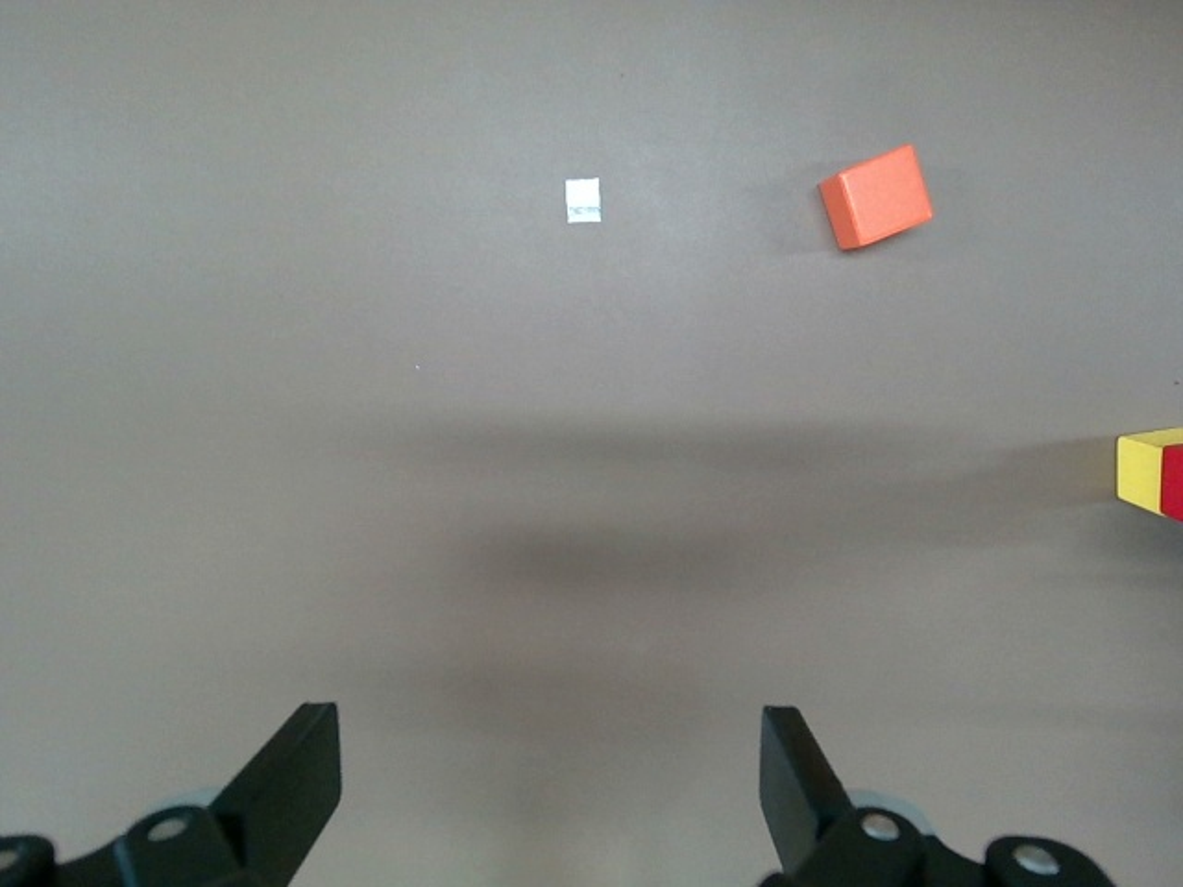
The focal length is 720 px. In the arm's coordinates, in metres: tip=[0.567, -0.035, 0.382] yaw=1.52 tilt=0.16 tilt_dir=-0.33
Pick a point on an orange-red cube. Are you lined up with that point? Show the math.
Orange-red cube: pixel (877, 198)
Spot straight below the gripper: (606, 410)
Gap right in the image ≈ 0.179 m
Gap up in the image ≈ 0.145 m
Image right, in the arm's axes = (cos(yaw), sin(yaw)) = (cos(1.52), sin(1.52)) = (0.051, 0.999)
Image up, in the arm's axes = (-sin(yaw), cos(yaw)) = (-0.999, 0.051)
Move = gap right × image right + gap up × image up = 0.179 × (0.051, 0.999) + 0.145 × (-0.999, 0.051) = (-0.136, 0.186) m
Target = tip + move = (0.567, -0.035) + (-0.136, 0.186) = (0.431, 0.151) m
Length of the move = √((-0.136)² + 0.186²) = 0.230 m
Lined up (within 0.02 m)? 0.230 ≥ 0.02, so no
